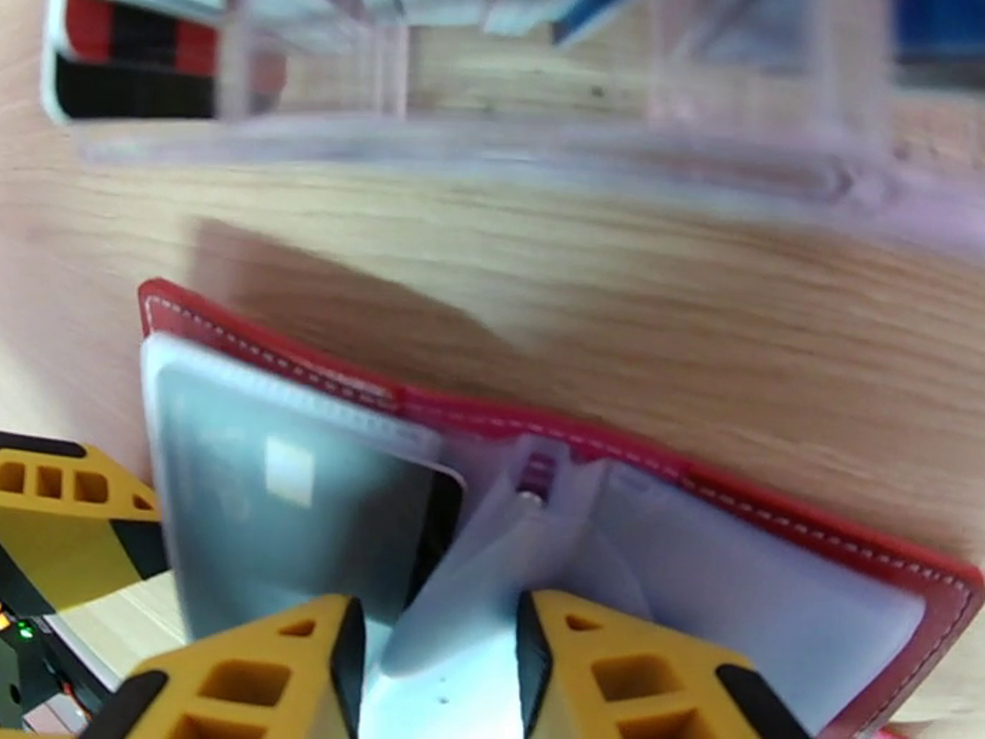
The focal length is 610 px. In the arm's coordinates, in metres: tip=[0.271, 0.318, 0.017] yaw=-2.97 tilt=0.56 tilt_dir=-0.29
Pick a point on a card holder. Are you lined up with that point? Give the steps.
Card holder: at (844, 611)
Going straight down, the gripper lands at: (446, 618)
Gap right in the image ≈ 0.063 m
Gap up in the image ≈ 0.012 m
Image right, in the arm's axes = (cos(yaw), sin(yaw)) = (cos(-2.97), sin(-2.97)) = (-0.985, -0.171)
Image up, in the arm's axes = (-sin(yaw), cos(yaw)) = (0.171, -0.985)
Move = gap right · image right + gap up · image up = 0.063 · (-0.985, -0.171) + 0.012 · (0.171, -0.985) = (-0.060, -0.023) m
Target = tip + move = (0.271, 0.318) + (-0.060, -0.023) = (0.211, 0.295) m
Distance to move = √((-0.060)² + (-0.023)²) = 0.064 m
Lined up (within 0.02 m)? 0.064 ≥ 0.02, so no
